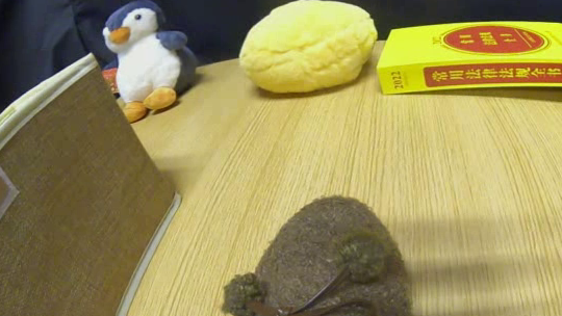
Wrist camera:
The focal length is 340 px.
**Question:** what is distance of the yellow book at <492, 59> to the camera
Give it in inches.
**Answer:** About 12 inches from the camera.

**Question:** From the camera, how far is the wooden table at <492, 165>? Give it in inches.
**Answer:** 10 inches from the camera.

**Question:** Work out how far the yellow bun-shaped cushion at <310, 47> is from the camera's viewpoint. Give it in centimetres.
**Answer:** Around 37 centimetres.

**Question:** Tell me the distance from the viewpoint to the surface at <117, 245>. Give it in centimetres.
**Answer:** The camera is 24 centimetres from the surface at <117, 245>.

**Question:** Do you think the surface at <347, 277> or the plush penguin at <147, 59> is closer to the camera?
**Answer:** Going with the surface at <347, 277>.

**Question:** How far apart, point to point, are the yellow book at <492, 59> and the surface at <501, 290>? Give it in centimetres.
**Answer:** Best guess: 28 centimetres.

